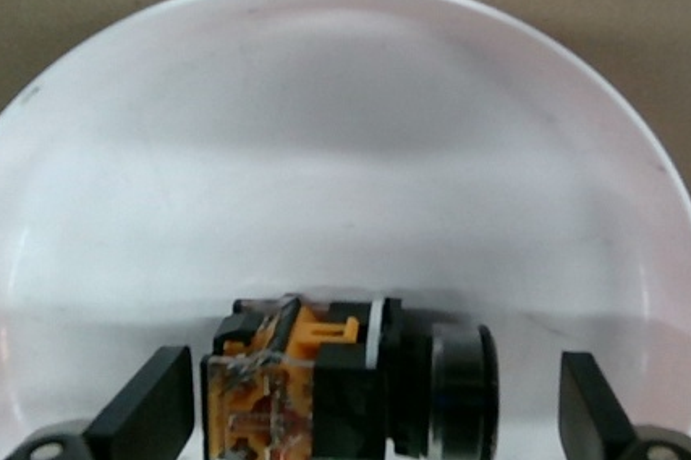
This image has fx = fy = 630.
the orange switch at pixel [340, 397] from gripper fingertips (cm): 3
